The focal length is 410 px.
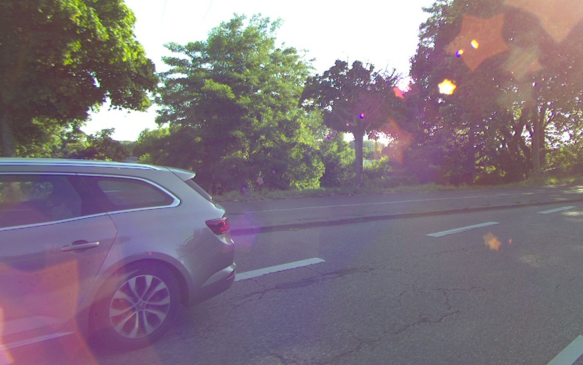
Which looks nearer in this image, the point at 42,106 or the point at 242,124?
the point at 42,106

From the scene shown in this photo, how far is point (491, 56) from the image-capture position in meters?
19.9

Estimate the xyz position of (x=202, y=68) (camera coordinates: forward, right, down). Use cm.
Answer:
(2848, -623, -771)

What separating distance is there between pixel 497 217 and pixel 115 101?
402 inches

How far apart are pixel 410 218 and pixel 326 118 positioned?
21.5ft

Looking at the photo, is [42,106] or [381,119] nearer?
[42,106]

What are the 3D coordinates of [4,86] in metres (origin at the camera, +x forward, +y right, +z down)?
(8.53, -6.04, -1.95)

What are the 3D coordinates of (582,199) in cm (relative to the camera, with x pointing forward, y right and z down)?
(1533, 1069, 59)

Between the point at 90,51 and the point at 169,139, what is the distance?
17.6 meters

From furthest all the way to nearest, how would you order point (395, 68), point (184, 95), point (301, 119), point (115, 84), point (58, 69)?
point (301, 119), point (184, 95), point (395, 68), point (115, 84), point (58, 69)

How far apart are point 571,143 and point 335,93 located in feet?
107

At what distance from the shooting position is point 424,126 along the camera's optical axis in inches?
1603

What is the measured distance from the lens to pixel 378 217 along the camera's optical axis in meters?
10.1

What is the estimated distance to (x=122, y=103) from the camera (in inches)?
430

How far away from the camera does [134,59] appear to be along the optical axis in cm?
935

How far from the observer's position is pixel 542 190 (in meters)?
17.1

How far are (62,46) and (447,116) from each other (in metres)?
19.5

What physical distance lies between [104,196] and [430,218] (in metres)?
8.32

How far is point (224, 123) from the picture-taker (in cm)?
2666

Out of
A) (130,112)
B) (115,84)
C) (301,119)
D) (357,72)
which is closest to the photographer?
(115,84)

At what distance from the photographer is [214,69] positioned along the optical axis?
26835 mm

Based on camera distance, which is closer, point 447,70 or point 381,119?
point 381,119

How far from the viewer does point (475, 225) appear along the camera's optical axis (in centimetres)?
908
